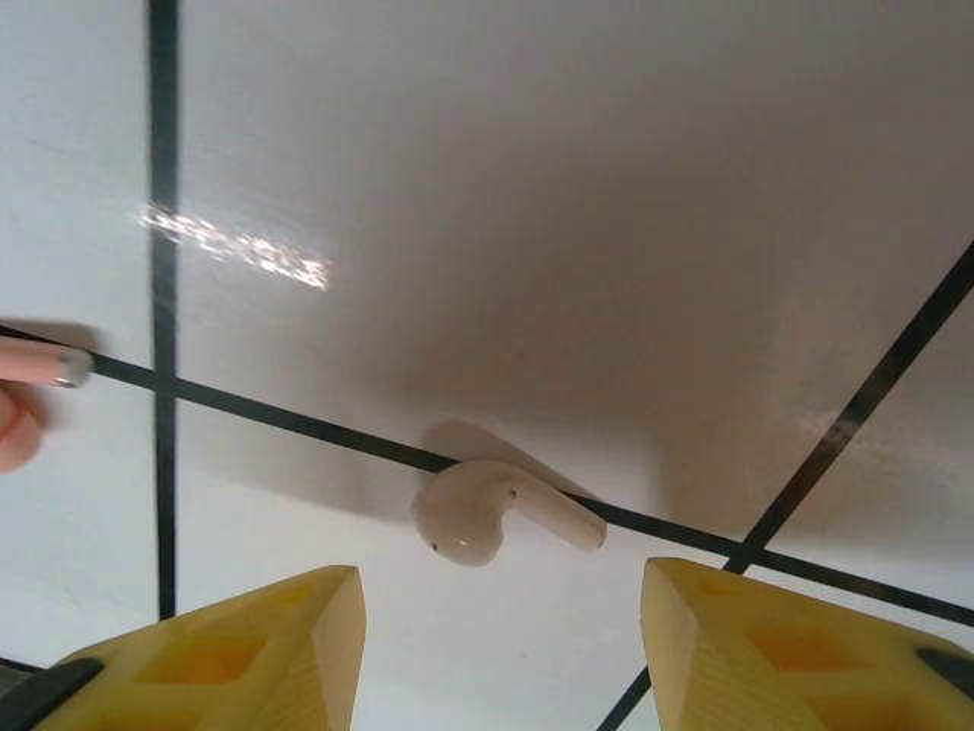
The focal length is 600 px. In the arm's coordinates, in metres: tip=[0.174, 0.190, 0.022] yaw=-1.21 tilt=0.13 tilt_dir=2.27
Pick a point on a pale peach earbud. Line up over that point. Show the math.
Pale peach earbud: at (495, 513)
Going straight down, the gripper lands at: (507, 533)
Offset right in the image ≈ -0.001 m
Offset up in the image ≈ 0.011 m
Image right, in the arm's axes = (cos(yaw), sin(yaw)) = (cos(-1.21), sin(-1.21)) = (0.353, -0.936)
Image up, in the arm's axes = (-sin(yaw), cos(yaw)) = (0.936, 0.353)
Move = offset right × image right + offset up × image up = -0.001 × (0.353, -0.936) + 0.011 × (0.936, 0.353) = (0.010, 0.005) m
New position = tip + move = (0.174, 0.190) + (0.010, 0.005) = (0.184, 0.195) m
Distance to move = √(0.010² + 0.005²) = 0.011 m
Lined up before the move (within 0.02 m)? 0.011 < 0.02, so yes
